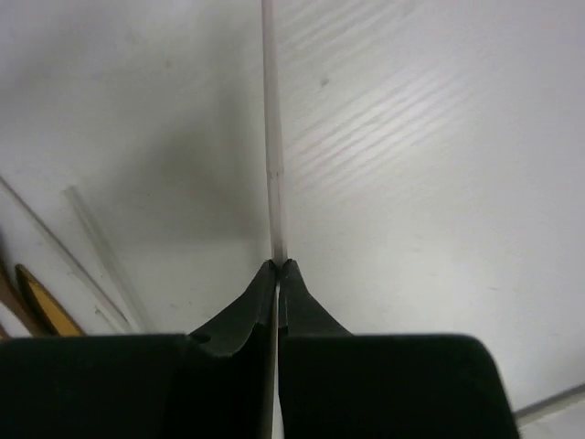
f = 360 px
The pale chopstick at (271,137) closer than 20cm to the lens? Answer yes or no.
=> yes
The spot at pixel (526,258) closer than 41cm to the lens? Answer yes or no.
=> yes
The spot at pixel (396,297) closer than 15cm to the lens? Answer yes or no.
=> no
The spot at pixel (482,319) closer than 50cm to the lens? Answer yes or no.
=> yes
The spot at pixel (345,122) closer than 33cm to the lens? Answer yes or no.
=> yes
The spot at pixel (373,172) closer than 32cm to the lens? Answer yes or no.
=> yes
